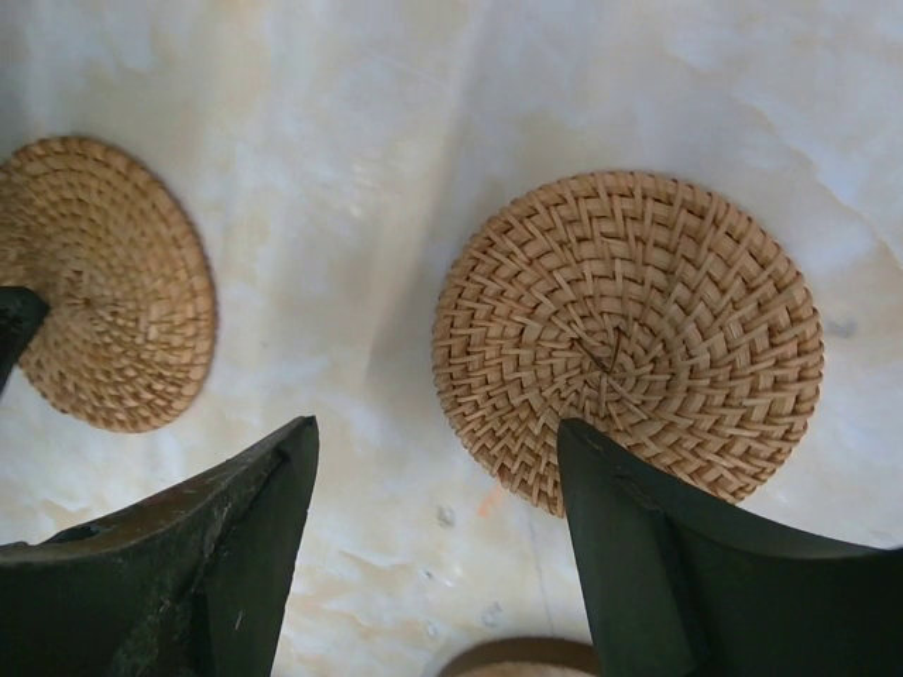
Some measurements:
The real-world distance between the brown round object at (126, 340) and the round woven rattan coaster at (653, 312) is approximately 0.176 metres.
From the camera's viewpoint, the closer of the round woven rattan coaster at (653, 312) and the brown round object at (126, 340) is the round woven rattan coaster.
